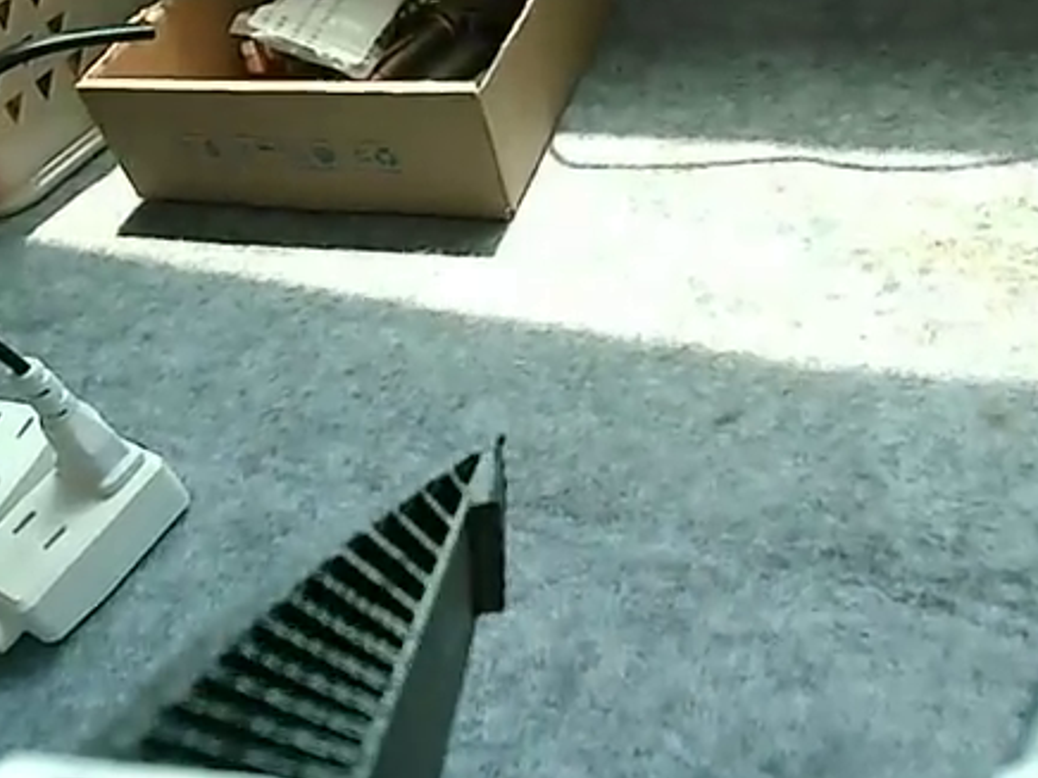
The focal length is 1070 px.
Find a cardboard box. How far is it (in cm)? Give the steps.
Pixel: (203, 134)
Opposite edges: (120, 46), (593, 46)
Span in the image = 593 - 120 = 473 px
True span ≈ 16.8 cm
Distance = focal length · true span / span in the image = 1070 · 16.8 / 473 = 38.0 cm
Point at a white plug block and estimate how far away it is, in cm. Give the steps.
Pixel: (70, 541)
Opposite edges: (21, 503), (115, 587)
Span in the image = √((115 - 21)² + (587 - 503)²) = 126 px
True span ≈ 3.1 cm
Distance = focal length · true span / span in the image = 1070 · 3.1 / 126 = 26.3 cm
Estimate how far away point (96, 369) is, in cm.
32.9
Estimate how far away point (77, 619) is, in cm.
26.0
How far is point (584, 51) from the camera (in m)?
0.402
